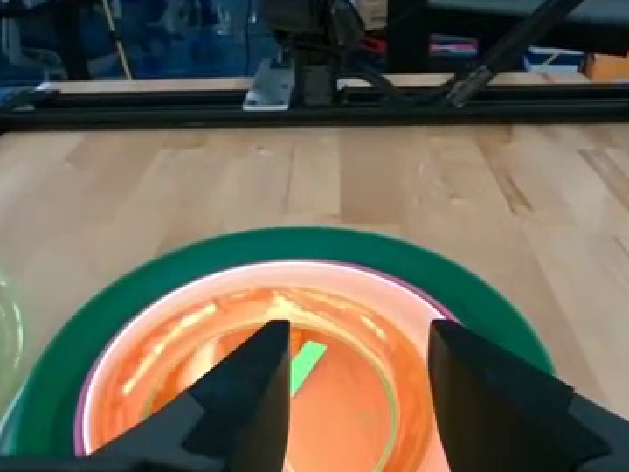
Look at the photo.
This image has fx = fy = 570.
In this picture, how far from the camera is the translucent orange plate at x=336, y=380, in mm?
279 mm.
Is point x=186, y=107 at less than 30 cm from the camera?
No.
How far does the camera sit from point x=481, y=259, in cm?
39 cm.
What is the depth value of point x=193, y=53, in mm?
3048 mm.
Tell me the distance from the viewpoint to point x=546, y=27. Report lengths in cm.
56 cm.
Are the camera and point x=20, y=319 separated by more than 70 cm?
No.
